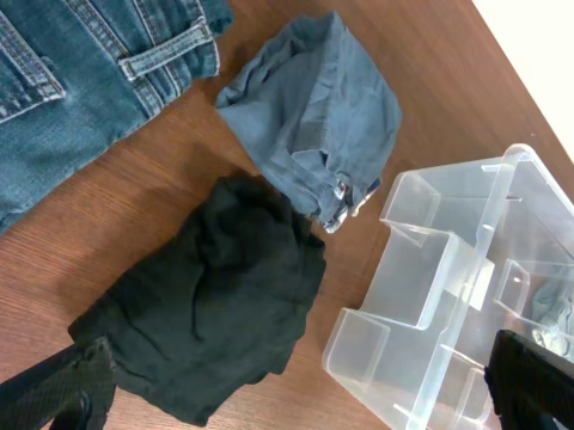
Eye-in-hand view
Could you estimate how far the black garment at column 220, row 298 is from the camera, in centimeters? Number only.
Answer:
27.1
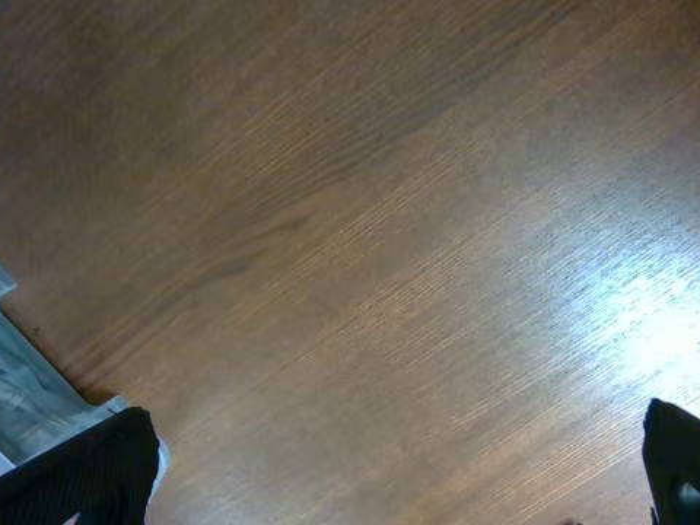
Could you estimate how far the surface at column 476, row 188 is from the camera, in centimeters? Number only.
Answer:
31.0
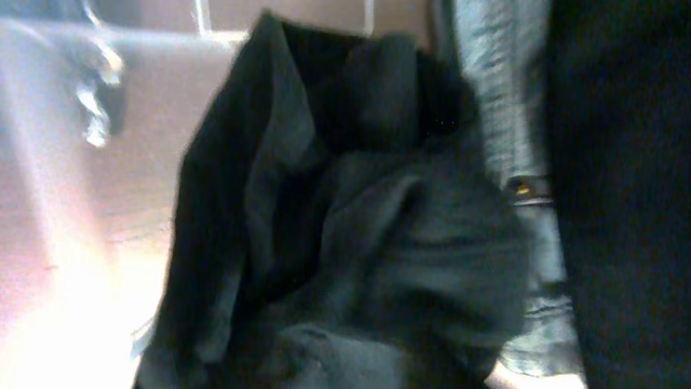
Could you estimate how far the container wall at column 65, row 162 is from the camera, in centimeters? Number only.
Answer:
18.3
